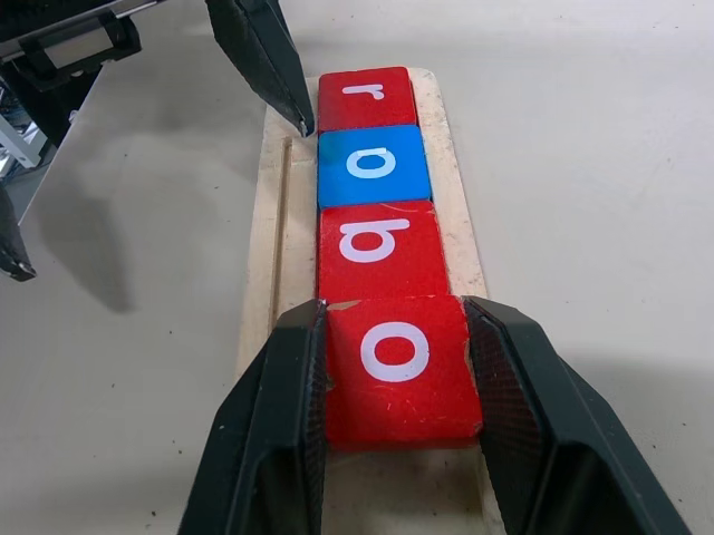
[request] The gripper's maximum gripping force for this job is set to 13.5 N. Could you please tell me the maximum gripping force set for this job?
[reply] 13.5 N
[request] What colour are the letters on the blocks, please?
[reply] The letters are white.
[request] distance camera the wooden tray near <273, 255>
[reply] About 12.0cm.
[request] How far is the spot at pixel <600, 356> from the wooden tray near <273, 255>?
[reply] About 8.5cm.
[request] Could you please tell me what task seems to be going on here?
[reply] A gripper seems to be placing or picking up a lettered block in a row of blocks.
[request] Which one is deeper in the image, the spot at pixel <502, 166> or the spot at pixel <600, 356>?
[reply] The spot at pixel <502, 166>.
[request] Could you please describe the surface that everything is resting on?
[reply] Everything is resting on a plain, light grey or off-white tabletop with a few small specks.
